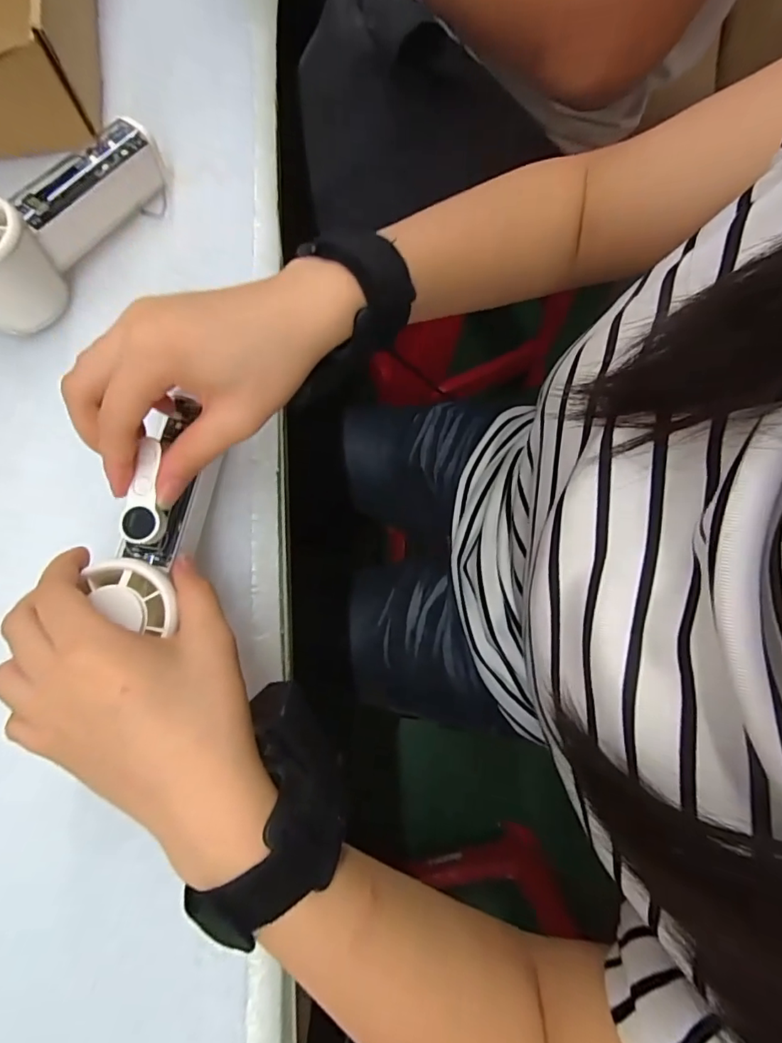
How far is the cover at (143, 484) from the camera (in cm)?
23.3
